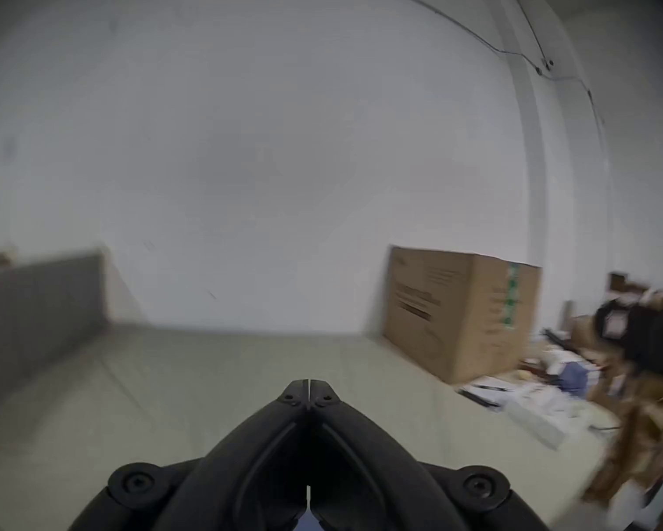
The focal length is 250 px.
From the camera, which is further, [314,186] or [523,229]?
[523,229]

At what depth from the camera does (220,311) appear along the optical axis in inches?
44.50

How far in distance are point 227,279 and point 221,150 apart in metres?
0.635

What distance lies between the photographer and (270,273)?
3.907 ft

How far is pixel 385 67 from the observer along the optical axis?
1.246 m

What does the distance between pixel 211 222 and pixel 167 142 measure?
1.594 feet

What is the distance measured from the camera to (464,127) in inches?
58.12

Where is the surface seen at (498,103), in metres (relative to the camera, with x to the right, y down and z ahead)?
(1.504, -1.430, 1.591)

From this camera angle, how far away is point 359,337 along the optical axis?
1281 millimetres

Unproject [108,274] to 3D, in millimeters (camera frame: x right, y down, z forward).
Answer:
(-1117, 32, 914)

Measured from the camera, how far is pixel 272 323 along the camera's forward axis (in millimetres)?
1215

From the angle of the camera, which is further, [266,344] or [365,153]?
[365,153]

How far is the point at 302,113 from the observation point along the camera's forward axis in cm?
114.3

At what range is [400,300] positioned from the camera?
1251 mm

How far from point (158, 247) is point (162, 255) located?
4.6 centimetres

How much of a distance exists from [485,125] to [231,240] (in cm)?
201.1

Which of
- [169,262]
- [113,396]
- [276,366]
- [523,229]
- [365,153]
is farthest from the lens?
[523,229]

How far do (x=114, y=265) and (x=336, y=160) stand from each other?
4.166 ft

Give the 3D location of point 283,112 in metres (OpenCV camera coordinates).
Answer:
(-0.231, -0.787, 1.113)

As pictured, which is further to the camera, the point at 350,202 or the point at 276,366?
the point at 350,202

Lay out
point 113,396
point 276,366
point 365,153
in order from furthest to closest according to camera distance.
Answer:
point 365,153, point 276,366, point 113,396

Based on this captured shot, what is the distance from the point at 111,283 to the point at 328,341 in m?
1.167

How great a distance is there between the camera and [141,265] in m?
0.986
